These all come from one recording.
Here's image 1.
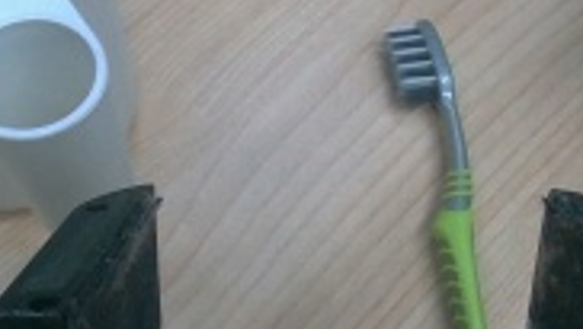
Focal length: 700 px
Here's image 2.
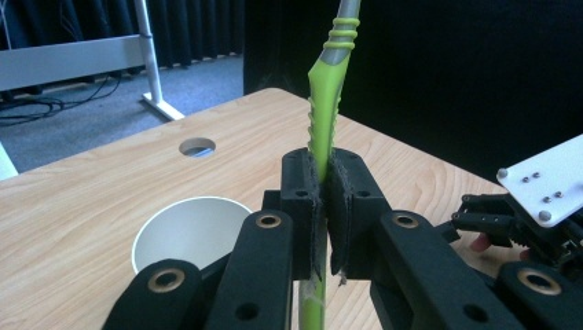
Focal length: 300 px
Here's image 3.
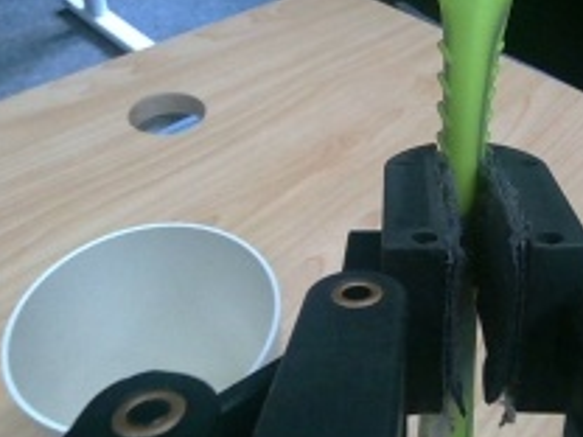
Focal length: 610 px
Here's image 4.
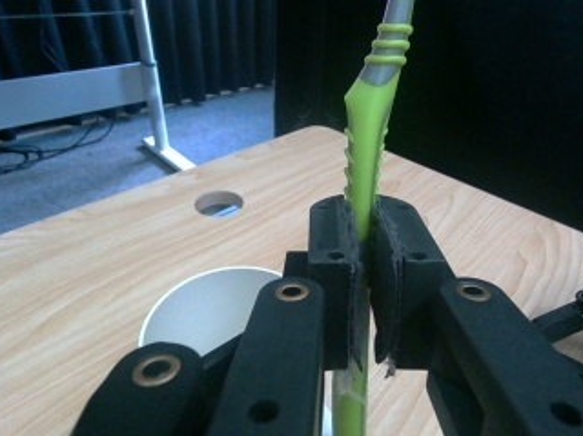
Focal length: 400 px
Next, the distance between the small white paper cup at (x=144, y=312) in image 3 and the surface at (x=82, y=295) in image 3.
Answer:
27mm.
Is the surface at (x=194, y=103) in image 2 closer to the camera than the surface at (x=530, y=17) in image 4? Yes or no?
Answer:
No.
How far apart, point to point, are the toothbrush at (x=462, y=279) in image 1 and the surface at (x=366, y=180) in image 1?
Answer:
43mm.
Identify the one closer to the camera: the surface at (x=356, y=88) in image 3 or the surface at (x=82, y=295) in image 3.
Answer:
The surface at (x=82, y=295) in image 3.
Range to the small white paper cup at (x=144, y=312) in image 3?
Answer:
235mm.
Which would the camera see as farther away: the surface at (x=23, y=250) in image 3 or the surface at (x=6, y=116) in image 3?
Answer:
The surface at (x=6, y=116) in image 3.
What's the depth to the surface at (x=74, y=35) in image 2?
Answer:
1769mm.
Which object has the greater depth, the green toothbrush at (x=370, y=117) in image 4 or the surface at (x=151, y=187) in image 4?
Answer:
The surface at (x=151, y=187) in image 4.
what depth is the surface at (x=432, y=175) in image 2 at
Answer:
420mm.
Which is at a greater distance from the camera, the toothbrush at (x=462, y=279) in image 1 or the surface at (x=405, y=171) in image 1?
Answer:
The surface at (x=405, y=171) in image 1.
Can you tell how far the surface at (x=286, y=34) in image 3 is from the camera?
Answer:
512mm.
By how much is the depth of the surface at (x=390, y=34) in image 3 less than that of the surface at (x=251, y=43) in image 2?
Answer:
846mm.
